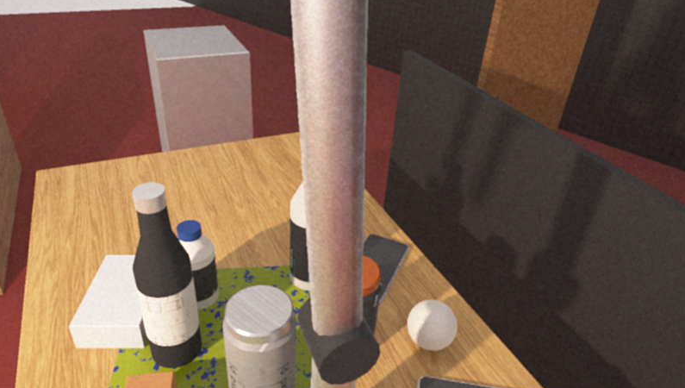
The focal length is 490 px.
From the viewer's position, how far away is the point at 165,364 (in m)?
0.577

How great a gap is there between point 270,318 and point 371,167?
1.763 metres

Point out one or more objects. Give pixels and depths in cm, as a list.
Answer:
- jar [260,342]: 46.7 cm
- bottle [165,282]: 50.8 cm
- box [110,309]: 59.9 cm
- ball [432,325]: 59.3 cm

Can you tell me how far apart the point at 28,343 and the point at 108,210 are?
280 millimetres

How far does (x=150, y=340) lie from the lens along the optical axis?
564 mm

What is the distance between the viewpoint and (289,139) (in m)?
1.089

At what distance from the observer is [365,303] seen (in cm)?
55.1

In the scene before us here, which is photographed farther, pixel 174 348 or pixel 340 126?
pixel 174 348

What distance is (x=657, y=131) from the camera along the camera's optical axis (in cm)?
237.7

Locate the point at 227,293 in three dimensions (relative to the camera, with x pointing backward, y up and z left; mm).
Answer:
(-686, -139, 161)

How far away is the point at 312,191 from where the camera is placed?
31.3 centimetres

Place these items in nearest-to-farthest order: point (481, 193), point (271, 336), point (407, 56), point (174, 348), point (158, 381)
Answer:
point (271, 336) → point (158, 381) → point (174, 348) → point (481, 193) → point (407, 56)

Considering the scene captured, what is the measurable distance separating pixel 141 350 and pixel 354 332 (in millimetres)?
341

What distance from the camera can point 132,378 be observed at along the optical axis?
51.2cm

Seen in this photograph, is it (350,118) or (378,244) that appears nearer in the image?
(350,118)

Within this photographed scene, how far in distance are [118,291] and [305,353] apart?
0.825ft

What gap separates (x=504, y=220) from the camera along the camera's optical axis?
3.076 ft

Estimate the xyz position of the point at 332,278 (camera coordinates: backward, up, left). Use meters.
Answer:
(-0.351, -0.060, 0.007)
